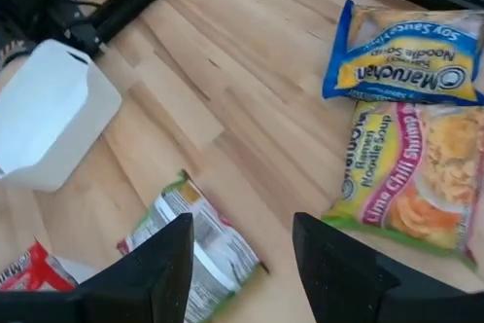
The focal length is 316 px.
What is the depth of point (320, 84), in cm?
35.7
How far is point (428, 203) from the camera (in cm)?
24.1
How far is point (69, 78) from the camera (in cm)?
49.9
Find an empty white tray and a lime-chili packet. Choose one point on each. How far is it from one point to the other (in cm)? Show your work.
Empty white tray: at (45, 116), depth ≈ 49.6 cm
Lime-chili packet: at (419, 178), depth ≈ 25.2 cm
Difference across the image ≈ 44.4 cm
Depth difference = 49.6 - 25.2 = 24.4 cm
Straight-line distance = √(difference across the image² + depth difference²) = √(44.4² + 24.4²) = 50.7 cm
